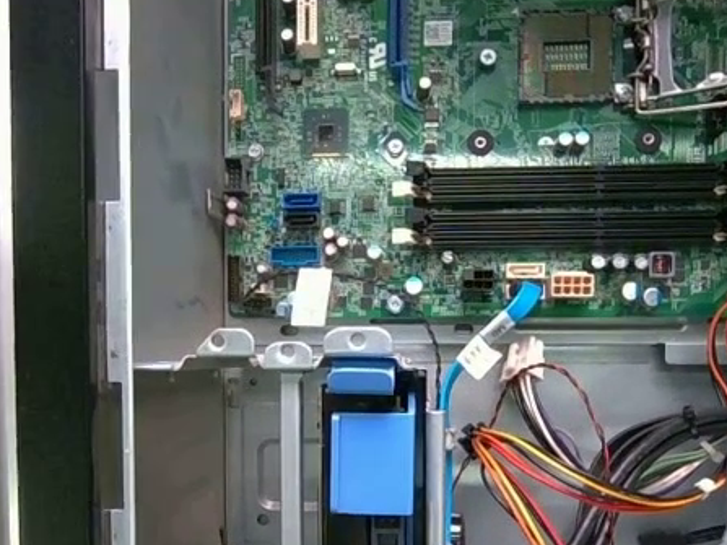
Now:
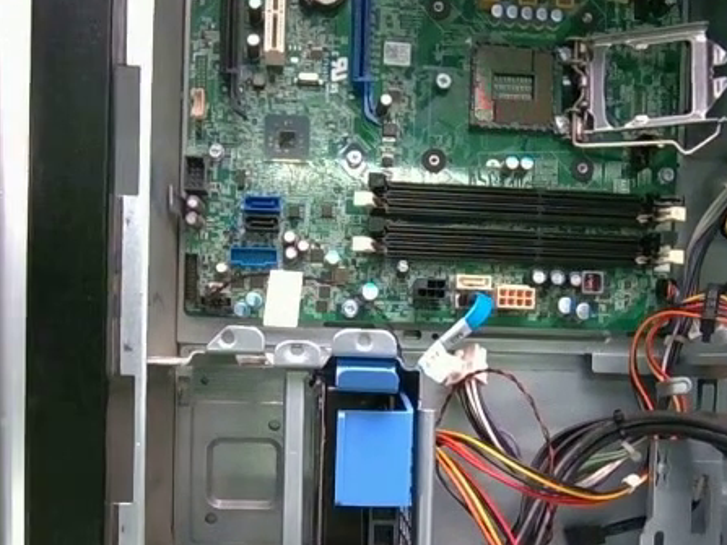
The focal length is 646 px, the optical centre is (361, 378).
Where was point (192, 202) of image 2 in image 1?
[232, 204]
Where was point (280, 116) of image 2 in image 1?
[318, 110]
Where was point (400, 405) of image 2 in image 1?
[403, 407]
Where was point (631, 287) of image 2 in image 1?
[710, 267]
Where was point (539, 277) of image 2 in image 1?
[598, 261]
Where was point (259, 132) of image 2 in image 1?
[297, 128]
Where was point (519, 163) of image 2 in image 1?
[574, 138]
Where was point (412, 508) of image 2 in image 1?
[420, 516]
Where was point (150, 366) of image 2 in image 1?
[137, 372]
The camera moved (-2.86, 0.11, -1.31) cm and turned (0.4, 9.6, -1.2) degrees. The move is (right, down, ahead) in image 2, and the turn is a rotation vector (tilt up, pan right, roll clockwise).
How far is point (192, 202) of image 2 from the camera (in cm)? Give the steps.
Same point in image 1: (232, 204)
Lens distortion: small
With the camera's turn undone = (232, 204) rotated by (-0.4, -9.6, 1.2) degrees = (119, 196)
Parallax in x = 119 - 192 = -73 px
Pixels from centre = 119 - 361 = -242 px
Depth = (focal length × move right - pixels from centre × move ahead) / parallax = (646 × (-2.86) - (-242) × (-1.31)) / (-73) = (-1847.56 - 317.02) / (-73) = -2164.58 / (-73) = 29.7 cm
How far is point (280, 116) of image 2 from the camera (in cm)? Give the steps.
Same point in image 1: (318, 110)
Lens distortion: small
With the camera's turn undone = (318, 110) rotated by (-0.4, -9.6, 1.2) degrees = (213, 107)
Parallax in x = 213 - 280 = -67 px
Pixels from centre = 213 - 361 = -148 px
Depth = (focal length × move right - pixels from centre × move ahead) / parallax = (646 × (-2.86) - (-148) × (-1.31)) / (-67) = (-1847.56 - 193.88) / (-67) = -2041.44 / (-67) = 30.5 cm
